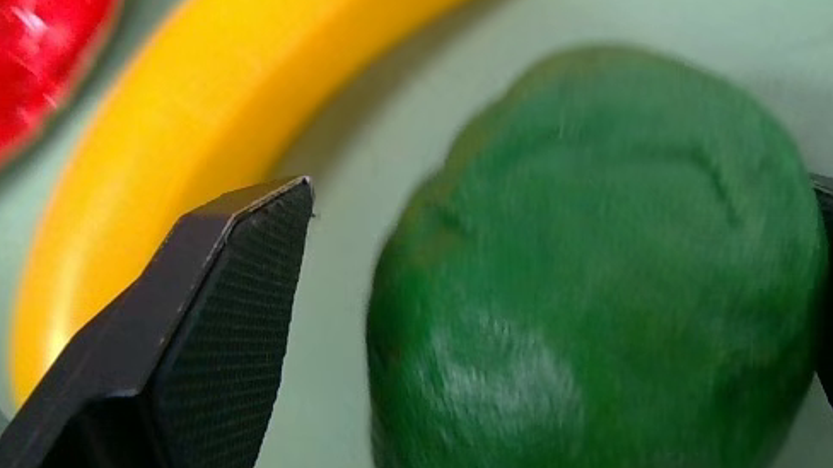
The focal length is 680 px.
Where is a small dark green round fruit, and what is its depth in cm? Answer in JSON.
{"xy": [599, 270], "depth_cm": 7.0}
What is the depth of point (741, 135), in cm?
7.9
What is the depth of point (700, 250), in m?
0.072
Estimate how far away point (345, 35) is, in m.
0.132
